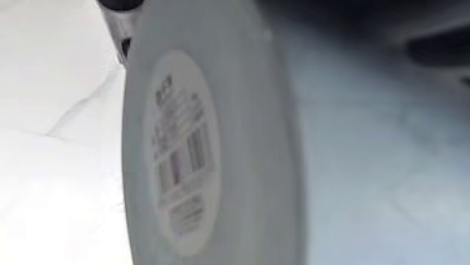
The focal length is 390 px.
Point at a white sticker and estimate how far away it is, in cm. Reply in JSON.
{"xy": [182, 152], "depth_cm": 7.5}
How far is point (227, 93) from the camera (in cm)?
6.2
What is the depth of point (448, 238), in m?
0.064
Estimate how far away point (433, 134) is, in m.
0.063
